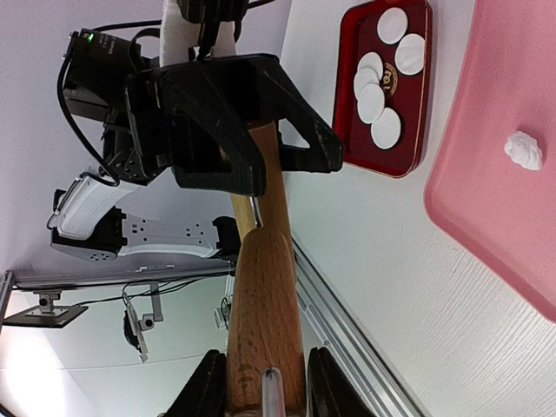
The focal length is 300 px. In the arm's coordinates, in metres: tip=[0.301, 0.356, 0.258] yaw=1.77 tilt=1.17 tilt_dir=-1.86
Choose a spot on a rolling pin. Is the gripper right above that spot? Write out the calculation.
Rolling pin: pixel (265, 327)
Where the gripper would land: (524, 261)
Offset right in the picture ≈ 0.003 m
Offset up in the picture ≈ 0.015 m, after correcting for the viewing angle (in raw pixels, the point is below the landing spot)
Picture right, in the arm's axes = (cos(yaw), sin(yaw)) = (cos(1.77), sin(1.77)) = (-0.198, 0.980)
Picture up, in the arm's axes = (-sin(yaw), cos(yaw)) = (-0.980, -0.198)
Move = offset right × picture right + offset up × picture up = 0.003 × (-0.198, 0.980) + 0.015 × (-0.980, -0.198) = (-0.015, 0.000) m
Target = tip + move = (0.301, 0.356) + (-0.015, 0.000) = (0.286, 0.356) m
Distance to move = √((-0.015)² + 0.000²) = 0.015 m
Lined up (within 0.02 m)? 0.015 < 0.02, so yes
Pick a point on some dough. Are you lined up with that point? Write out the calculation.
Dough: pixel (393, 22)
Where the gripper would land: (524, 261)
Offset right in the picture ≈ -0.140 m
Offset up in the picture ≈ 0.296 m
Picture right, in the arm's axes = (cos(yaw), sin(yaw)) = (cos(1.77), sin(1.77)) = (-0.198, 0.980)
Picture up, in the arm's axes = (-sin(yaw), cos(yaw)) = (-0.980, -0.198)
Move = offset right × picture right + offset up × picture up = -0.140 × (-0.198, 0.980) + 0.296 × (-0.980, -0.198) = (-0.262, -0.196) m
Target = tip + move = (0.301, 0.356) + (-0.262, -0.196) = (0.039, 0.160) m
Distance to move = √((-0.262)² + (-0.196)²) = 0.327 m
Lined up (within 0.02 m)? 0.327 ≥ 0.02, so no
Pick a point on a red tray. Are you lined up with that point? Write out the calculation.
Red tray: pixel (360, 39)
Where the gripper would land: (524, 261)
Offset right in the picture ≈ -0.212 m
Offset up in the picture ≈ 0.302 m
Picture right, in the arm's axes = (cos(yaw), sin(yaw)) = (cos(1.77), sin(1.77)) = (-0.198, 0.980)
Picture up, in the arm's axes = (-sin(yaw), cos(yaw)) = (-0.980, -0.198)
Move = offset right × picture right + offset up × picture up = -0.212 × (-0.198, 0.980) + 0.302 × (-0.980, -0.198) = (-0.254, -0.268) m
Target = tip + move = (0.301, 0.356) + (-0.254, -0.268) = (0.047, 0.088) m
Distance to move = √((-0.254)² + (-0.268)²) = 0.369 m
Lined up (within 0.02 m)? 0.369 ≥ 0.02, so no
